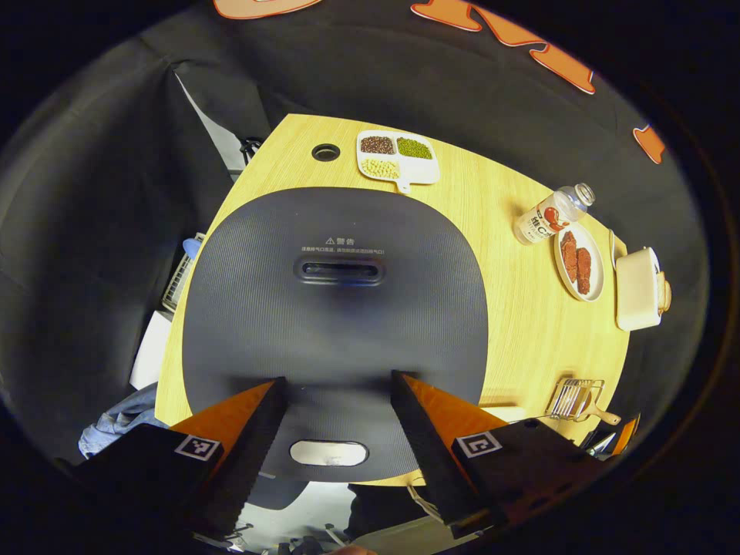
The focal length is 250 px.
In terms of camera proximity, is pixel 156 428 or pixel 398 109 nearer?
pixel 156 428

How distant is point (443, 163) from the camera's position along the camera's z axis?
0.462m

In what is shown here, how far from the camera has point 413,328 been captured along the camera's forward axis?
164 mm

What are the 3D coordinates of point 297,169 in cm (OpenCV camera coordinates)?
(-13.3, -23.8, 42.2)

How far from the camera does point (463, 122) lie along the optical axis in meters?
0.434

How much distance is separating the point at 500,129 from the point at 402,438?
631 mm

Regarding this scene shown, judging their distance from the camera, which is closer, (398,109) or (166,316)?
(398,109)

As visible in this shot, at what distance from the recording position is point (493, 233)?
1.395 feet

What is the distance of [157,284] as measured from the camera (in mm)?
708

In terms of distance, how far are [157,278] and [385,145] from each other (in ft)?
3.118

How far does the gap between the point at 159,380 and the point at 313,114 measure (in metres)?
0.808

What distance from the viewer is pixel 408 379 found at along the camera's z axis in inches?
5.60

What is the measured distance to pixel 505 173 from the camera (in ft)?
1.588

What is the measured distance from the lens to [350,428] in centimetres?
13.8

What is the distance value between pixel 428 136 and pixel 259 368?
0.649 meters

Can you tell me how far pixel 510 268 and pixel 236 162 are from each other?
1.174 meters

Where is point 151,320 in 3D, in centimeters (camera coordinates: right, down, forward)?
(-84.0, 19.4, 66.9)

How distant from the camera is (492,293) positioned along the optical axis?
39.0cm

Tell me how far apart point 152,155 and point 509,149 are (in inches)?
39.11

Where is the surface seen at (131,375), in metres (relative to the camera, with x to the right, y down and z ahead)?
(-0.946, 0.465, 0.570)

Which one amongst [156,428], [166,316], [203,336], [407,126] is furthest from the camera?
[166,316]

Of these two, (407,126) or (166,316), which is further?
(166,316)

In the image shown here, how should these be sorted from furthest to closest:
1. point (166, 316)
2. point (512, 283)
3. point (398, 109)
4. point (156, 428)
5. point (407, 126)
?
1. point (166, 316)
2. point (407, 126)
3. point (398, 109)
4. point (512, 283)
5. point (156, 428)
